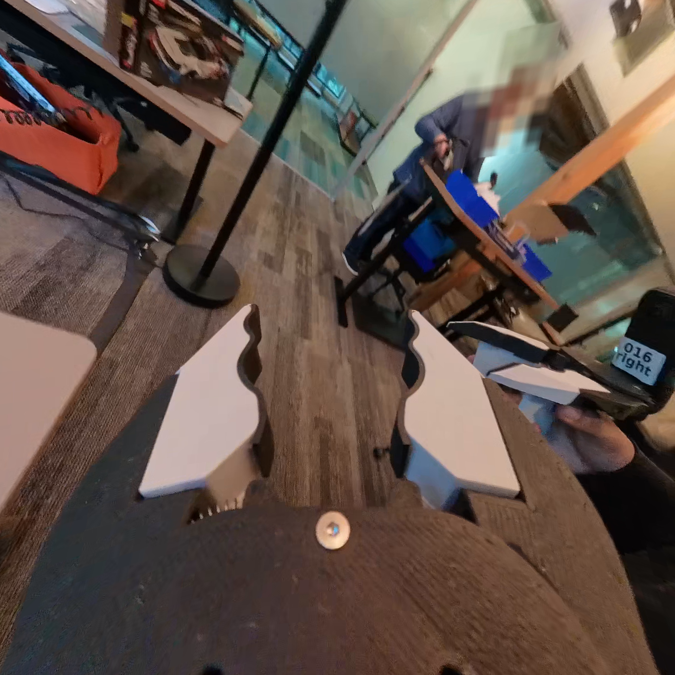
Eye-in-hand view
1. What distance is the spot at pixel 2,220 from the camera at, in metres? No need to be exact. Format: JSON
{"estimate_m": 1.11}
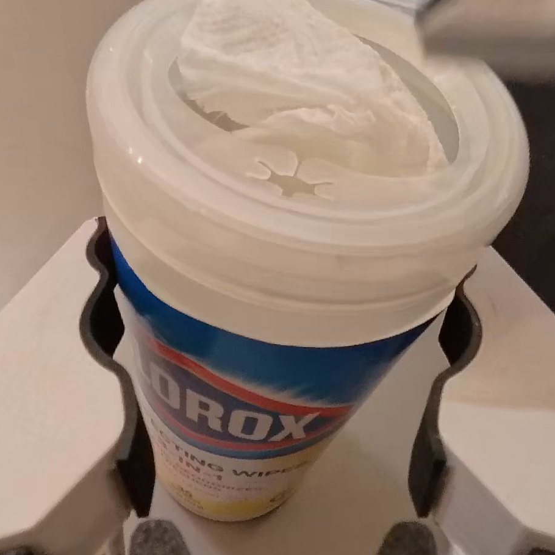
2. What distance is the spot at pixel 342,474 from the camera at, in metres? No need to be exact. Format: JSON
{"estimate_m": 0.26}
